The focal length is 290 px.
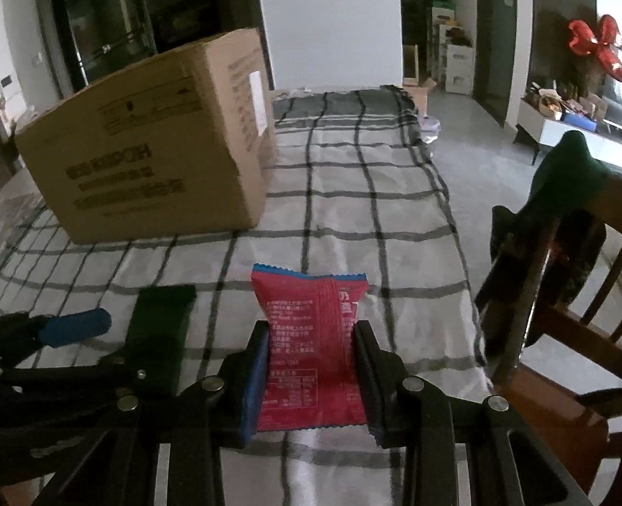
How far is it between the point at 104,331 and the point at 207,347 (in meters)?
0.080

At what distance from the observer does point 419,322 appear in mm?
159

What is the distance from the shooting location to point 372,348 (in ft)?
0.311

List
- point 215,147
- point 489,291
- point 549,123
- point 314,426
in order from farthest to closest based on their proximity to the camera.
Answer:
point 549,123 → point 489,291 → point 215,147 → point 314,426

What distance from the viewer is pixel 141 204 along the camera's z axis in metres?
0.212

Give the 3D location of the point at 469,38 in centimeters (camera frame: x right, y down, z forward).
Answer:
(175.8, -238.0, 223.7)

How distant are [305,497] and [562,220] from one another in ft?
0.983

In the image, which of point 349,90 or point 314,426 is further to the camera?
point 349,90

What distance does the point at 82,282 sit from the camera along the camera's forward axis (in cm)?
21.6

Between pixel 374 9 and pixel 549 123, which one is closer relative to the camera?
pixel 374 9

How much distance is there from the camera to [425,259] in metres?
0.191

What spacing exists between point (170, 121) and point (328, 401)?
18.1 cm

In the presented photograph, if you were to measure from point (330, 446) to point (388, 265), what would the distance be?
120 millimetres

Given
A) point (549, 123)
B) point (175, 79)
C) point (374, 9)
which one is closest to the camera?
point (175, 79)

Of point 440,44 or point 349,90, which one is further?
point 440,44

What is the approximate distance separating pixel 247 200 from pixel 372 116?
0.881ft

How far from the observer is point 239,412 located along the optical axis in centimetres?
6.6

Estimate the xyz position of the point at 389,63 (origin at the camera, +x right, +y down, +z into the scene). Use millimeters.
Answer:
(343, -827, 1053)

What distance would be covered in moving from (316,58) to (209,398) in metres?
1.352

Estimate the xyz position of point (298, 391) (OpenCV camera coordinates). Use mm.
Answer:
(-5, 54, 105)

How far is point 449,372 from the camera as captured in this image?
0.132 metres

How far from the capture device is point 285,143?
1.128 ft

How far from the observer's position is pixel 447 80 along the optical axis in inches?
101.93
